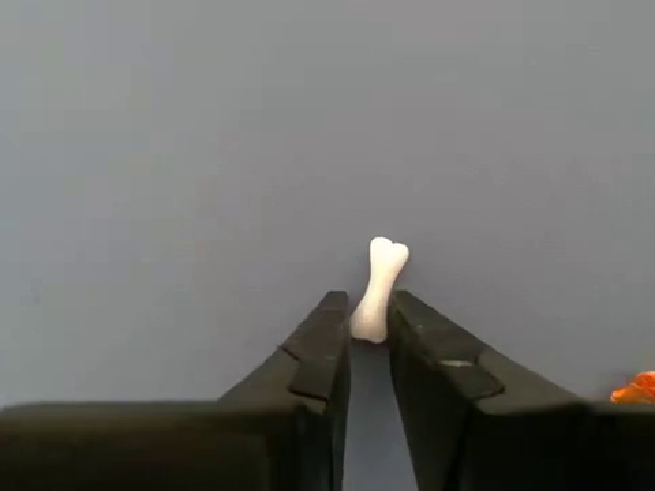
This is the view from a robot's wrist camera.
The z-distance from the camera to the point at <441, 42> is 11.7 cm.
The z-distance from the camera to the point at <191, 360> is 10.5 cm.
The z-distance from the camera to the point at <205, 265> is 10.9 cm.
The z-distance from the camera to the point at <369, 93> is 11.5 cm.
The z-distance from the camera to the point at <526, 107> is 11.4 cm.
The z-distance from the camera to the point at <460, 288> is 10.7 cm.
